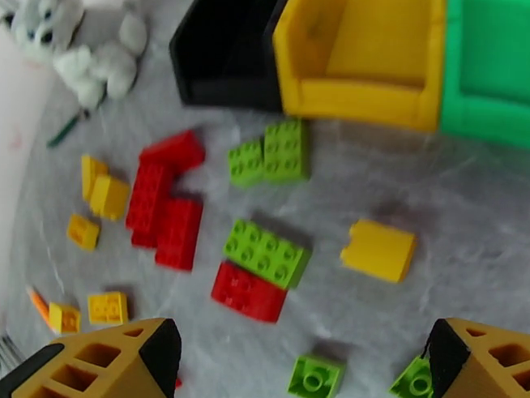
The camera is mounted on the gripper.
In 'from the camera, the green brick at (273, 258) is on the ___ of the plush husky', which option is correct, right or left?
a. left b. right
b
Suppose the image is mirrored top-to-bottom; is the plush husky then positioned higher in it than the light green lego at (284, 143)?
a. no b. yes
a
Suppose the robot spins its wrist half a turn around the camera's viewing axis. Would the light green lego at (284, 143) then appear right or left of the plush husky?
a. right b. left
b
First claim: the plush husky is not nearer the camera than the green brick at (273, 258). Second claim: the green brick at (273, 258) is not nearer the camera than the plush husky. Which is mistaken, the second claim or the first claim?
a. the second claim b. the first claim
a
